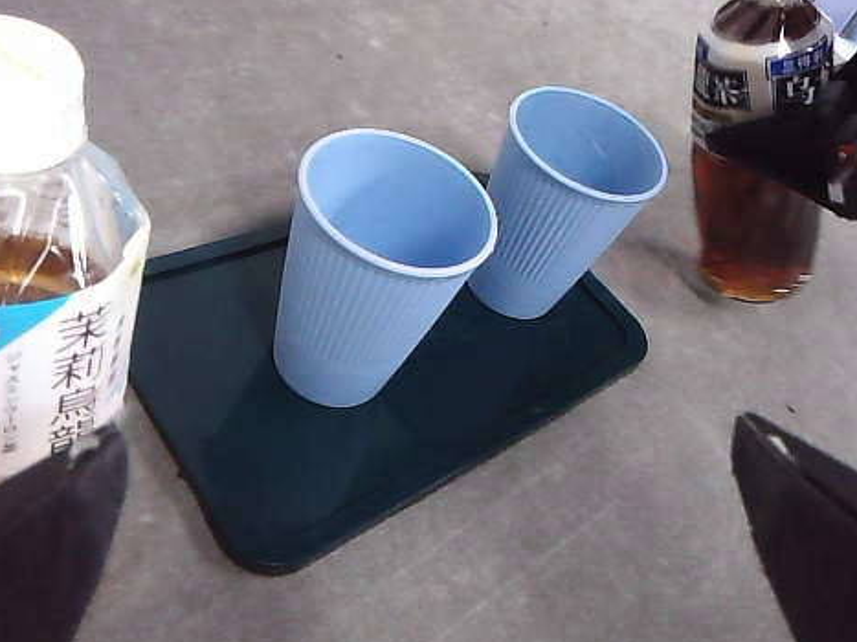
### What's the left-right and up-down distance between where the gripper is pointing and the tray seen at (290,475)? Report lengths in metres. Round it.
left by 0.06, then down by 0.14

### How much reach is still needed along the approach axis to get level with the tray? Report lengths in metres. Round it. Digits only.
0.19

### Would the hand remain short of the cup seen at (578,164) following a 0.2 m forward move along its axis?
Yes.

